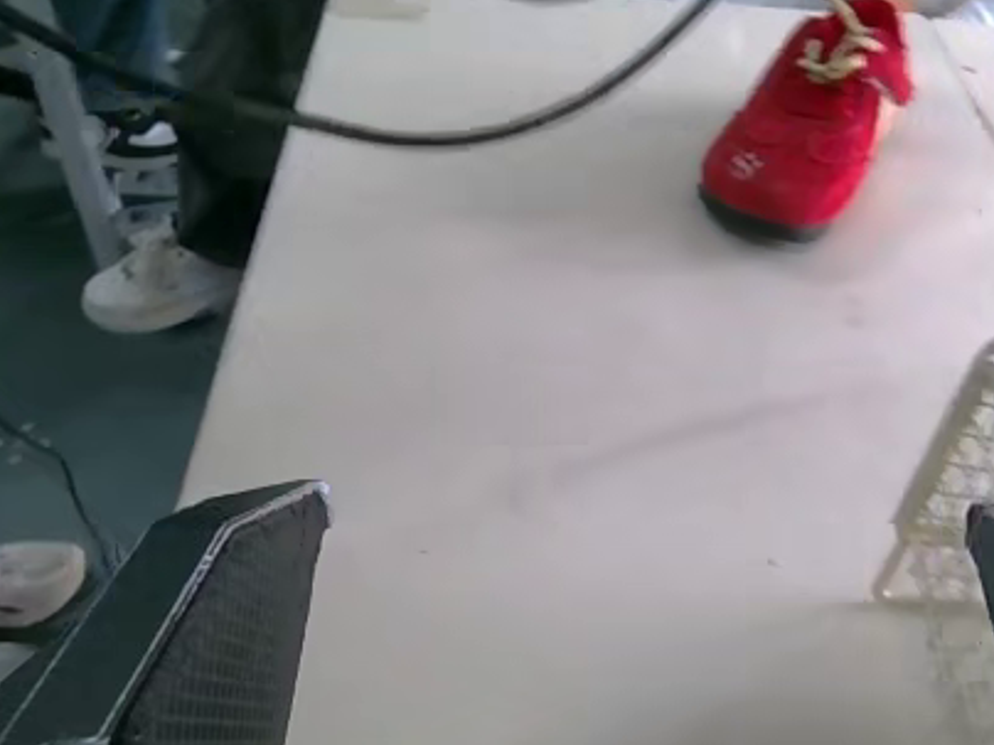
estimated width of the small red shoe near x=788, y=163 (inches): 2.5
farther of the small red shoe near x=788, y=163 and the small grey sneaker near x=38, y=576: small grey sneaker
